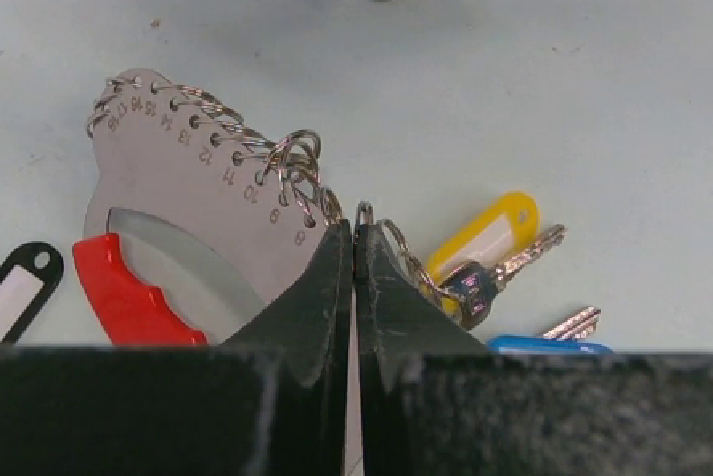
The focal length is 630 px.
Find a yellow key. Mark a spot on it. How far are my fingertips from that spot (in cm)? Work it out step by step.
Where the fingertips would meet: pixel (354, 237), depth ≈ 14.9 cm
Yellow key: pixel (505, 229), depth ≈ 20.1 cm
Ahead = object depth - fingertip depth = 20.1 - 14.9 = 5.2 cm
Right of the fingertips ≈ 4.8 cm
Down from the fingertips ≈ 0.4 cm
Distance = √(ahead² + right² + down²) = √(5.2² + 4.8² + 0.4²) = 7.1 cm
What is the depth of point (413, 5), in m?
0.243
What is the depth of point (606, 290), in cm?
20.0
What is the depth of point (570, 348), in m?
0.191
